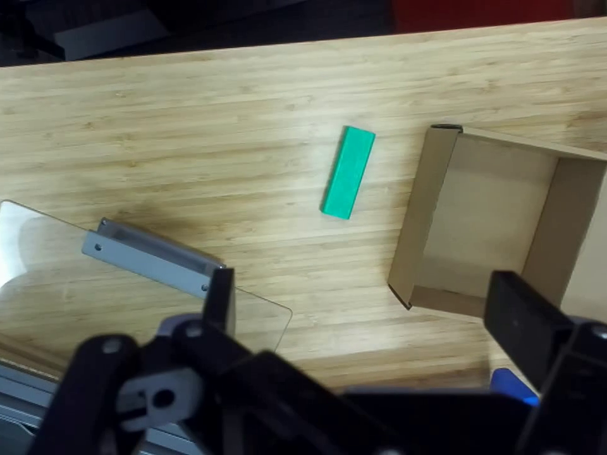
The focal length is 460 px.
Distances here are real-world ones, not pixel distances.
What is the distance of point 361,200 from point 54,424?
434mm

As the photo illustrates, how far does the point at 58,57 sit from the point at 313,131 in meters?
0.427

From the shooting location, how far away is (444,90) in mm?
479

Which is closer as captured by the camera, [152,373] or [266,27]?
[152,373]

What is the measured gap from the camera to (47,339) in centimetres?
49.8

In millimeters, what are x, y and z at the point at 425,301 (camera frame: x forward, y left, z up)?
(472, -121, -74)

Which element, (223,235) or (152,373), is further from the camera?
(223,235)

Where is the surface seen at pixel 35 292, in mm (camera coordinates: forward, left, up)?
(485, 289, -70)

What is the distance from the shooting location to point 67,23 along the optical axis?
44.12 inches

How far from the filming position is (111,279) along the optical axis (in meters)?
0.489

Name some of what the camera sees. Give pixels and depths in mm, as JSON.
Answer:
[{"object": "door handle", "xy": [151, 259], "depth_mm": 426}]

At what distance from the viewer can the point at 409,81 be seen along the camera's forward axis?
1.553 ft

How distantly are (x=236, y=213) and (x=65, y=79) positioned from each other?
0.211 metres

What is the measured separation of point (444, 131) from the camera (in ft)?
1.450

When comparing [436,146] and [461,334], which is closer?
[436,146]

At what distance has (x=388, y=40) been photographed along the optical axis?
462mm

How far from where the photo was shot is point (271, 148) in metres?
0.474

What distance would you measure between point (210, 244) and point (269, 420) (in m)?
0.420
